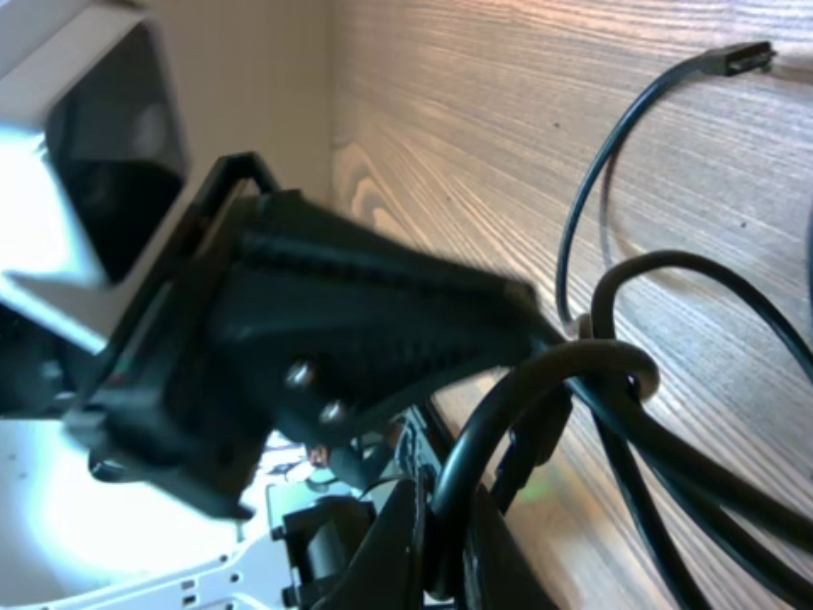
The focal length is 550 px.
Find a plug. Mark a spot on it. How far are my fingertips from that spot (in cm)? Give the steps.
Where the fingertips would meet: at (442, 505), depth ~ 9.5 cm
Plug: at (741, 58), depth ~ 20.2 cm
Forward = object depth - fingertip depth = 20.2 - 9.5 = 10.7 cm
Right of the fingertips ~ 11.0 cm
Down from the fingertips ~ -12.6 cm
Distance = sqrt(forward**2 + right**2 + down**2) = sqrt(10.7**2 + 11.0**2 + (-12.6)**2) = 19.9 cm
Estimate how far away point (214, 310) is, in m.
0.129
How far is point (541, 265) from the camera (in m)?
0.345
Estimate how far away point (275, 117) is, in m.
0.739
